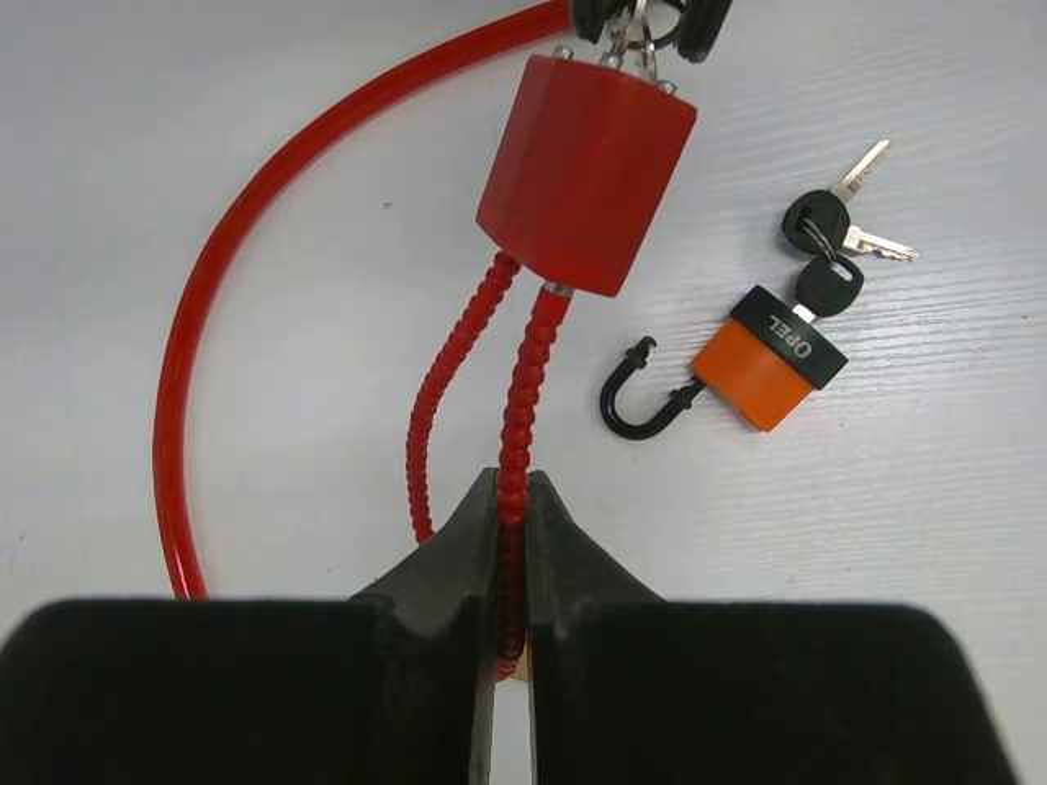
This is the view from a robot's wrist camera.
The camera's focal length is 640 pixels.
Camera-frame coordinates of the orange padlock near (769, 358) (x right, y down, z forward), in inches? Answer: (3.7, -0.7, 9.6)
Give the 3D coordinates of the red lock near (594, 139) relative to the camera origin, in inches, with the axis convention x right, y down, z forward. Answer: (0.4, -1.4, 3.5)
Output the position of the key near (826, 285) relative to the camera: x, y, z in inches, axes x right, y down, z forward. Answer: (4.6, -1.8, 9.7)
